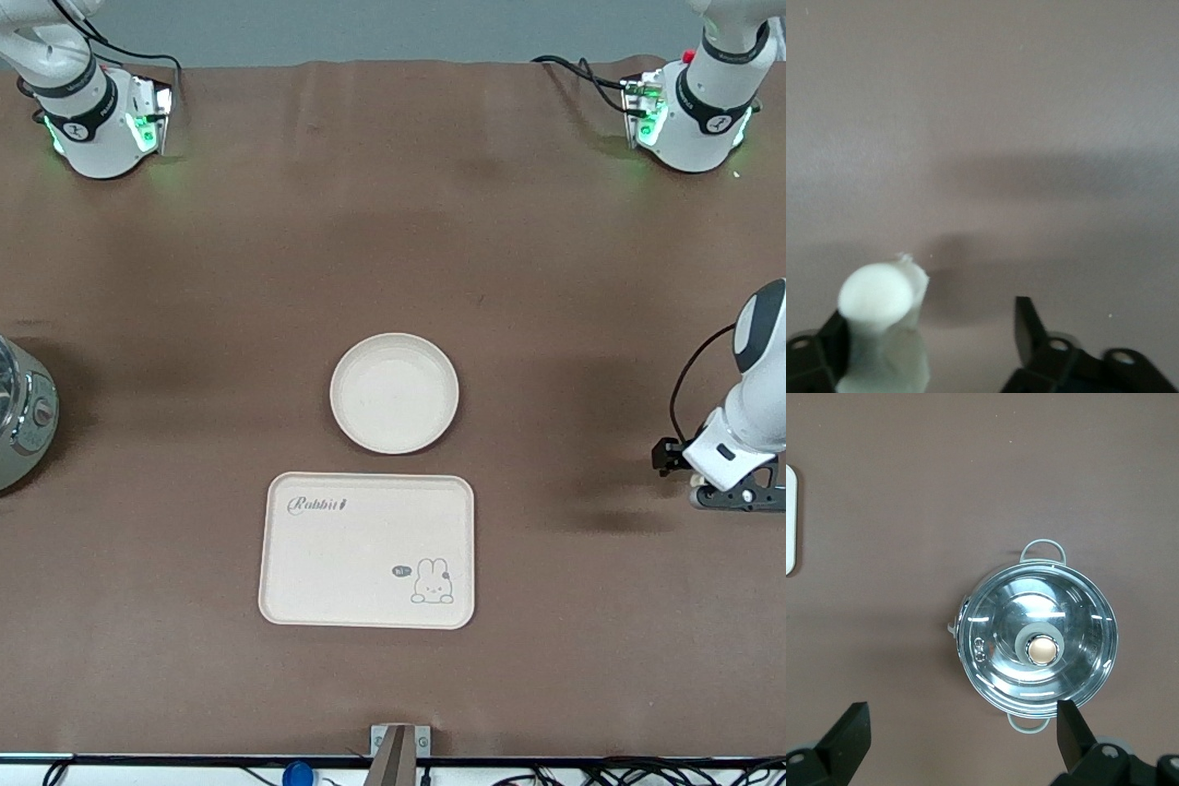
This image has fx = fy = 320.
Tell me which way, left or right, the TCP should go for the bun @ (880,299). left
